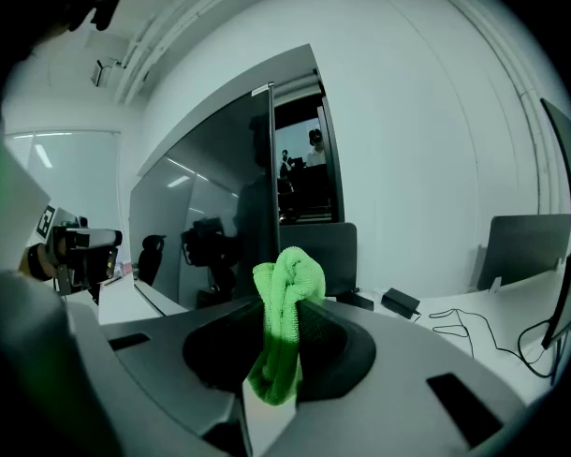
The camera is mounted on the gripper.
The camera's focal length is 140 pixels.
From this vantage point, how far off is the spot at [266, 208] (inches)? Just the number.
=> 4.8
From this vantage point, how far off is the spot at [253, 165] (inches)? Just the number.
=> 5.0
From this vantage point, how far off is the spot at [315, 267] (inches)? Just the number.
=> 3.7
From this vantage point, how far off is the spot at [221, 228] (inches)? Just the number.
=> 5.7
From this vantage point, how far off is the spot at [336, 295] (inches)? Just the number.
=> 16.5
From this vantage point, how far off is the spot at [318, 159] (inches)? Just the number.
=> 28.1
